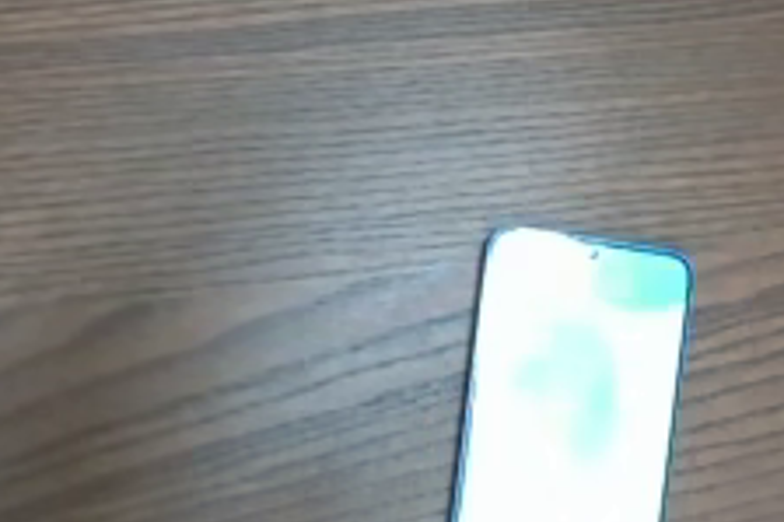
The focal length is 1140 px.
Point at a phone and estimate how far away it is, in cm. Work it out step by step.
Location: (582, 299)
Endpoints: (464, 450), (665, 474)
Span in pixels = √((665 − 464)² + (474 − 450)²) = 202 px
Physical span ≈ 7.3 cm
Distance from the camera = focal length × physical span ÷ span in pixels = 1140 × 7.3 ÷ 202 = 41.2 cm
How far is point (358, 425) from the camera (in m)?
0.398
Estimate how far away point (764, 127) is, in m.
0.423
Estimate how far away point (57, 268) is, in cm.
38.5
